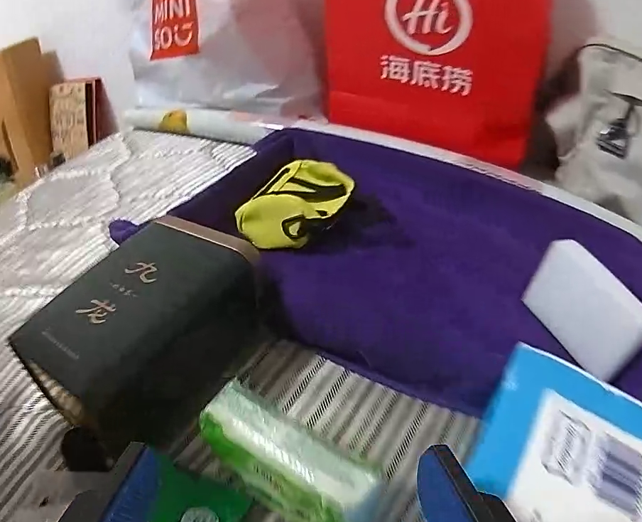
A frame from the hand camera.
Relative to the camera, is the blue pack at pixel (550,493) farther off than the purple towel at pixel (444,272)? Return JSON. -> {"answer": false}
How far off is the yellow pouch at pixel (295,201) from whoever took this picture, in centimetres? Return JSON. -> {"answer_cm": 30.3}
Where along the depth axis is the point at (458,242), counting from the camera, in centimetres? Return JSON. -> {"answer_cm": 33.1}
